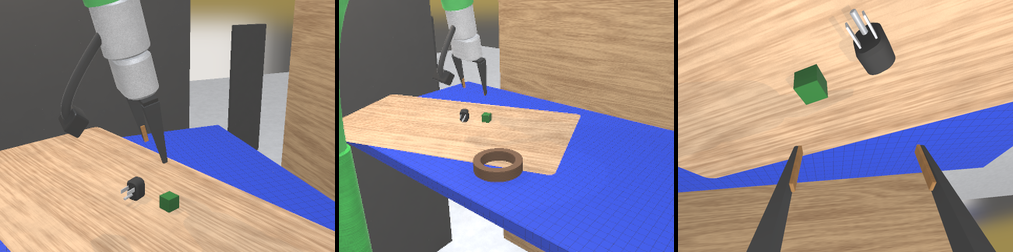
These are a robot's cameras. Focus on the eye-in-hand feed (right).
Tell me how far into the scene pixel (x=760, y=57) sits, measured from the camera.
Approximately 168mm.
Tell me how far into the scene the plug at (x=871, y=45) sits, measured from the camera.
Approximately 137mm.
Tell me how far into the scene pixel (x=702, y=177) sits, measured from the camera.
Approximately 331mm.
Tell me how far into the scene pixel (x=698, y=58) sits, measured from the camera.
Approximately 162mm.
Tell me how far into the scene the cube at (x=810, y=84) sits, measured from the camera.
Approximately 168mm.
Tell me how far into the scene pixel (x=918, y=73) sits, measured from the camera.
Approximately 200mm.
